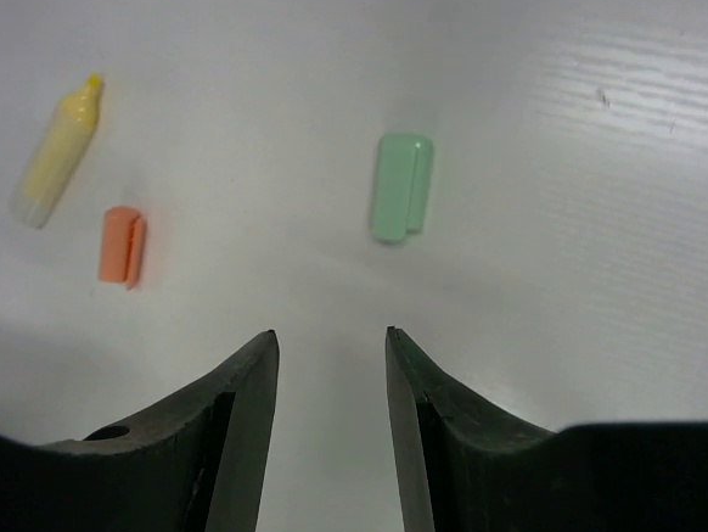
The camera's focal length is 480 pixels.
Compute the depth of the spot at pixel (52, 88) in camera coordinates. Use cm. It's 27.9 centimetres away.
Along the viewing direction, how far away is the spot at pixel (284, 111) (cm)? About 23.1 centimetres.
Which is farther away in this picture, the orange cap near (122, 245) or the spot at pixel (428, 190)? The orange cap near (122, 245) lies farther out.
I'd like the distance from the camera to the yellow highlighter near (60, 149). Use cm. Depth: 27.1 centimetres.
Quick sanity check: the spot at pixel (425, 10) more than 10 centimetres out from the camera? yes
